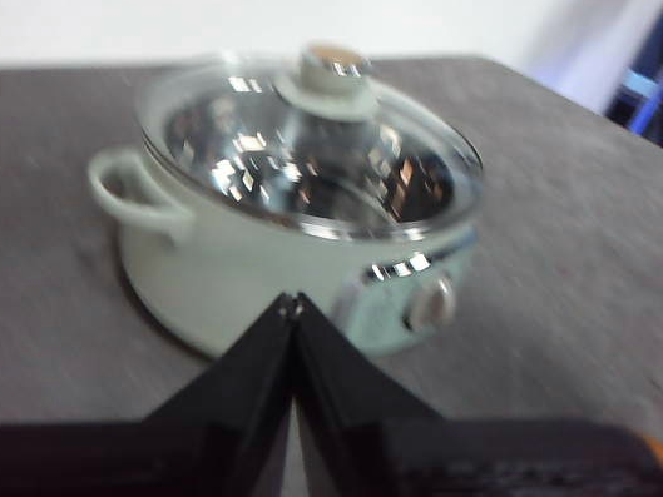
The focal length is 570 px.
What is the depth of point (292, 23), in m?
0.87
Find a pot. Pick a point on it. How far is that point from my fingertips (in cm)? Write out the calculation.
Where the fingertips would meet: at (291, 312), depth ≈ 13.3 cm
Pot: at (347, 230), depth ≈ 30.2 cm
Forward = object depth − fingertip depth = 30.2 − 13.3 = 16.9 cm
Right of the fingertips ≈ 3.0 cm
Down from the fingertips ≈ -0.9 cm
Total distance = √(forward² + right² + down²) = √(16.9² + 3.0² + (-0.9)²) = 17.2 cm
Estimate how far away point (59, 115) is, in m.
0.60
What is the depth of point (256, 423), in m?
0.08
